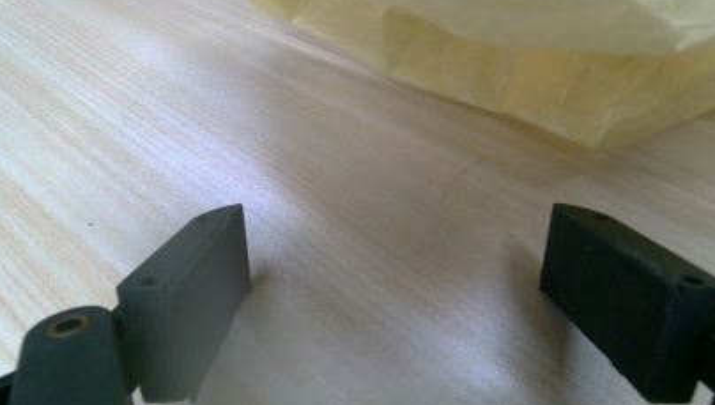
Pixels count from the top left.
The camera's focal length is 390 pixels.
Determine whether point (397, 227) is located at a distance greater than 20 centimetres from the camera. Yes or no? no
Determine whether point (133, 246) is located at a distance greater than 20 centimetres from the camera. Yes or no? no
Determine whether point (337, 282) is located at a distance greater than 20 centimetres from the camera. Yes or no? no
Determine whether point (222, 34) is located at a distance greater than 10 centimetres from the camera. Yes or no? yes
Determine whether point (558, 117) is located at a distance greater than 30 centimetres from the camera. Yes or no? no
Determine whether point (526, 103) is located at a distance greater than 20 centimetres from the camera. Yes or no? no
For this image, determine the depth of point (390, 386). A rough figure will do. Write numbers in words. nine centimetres
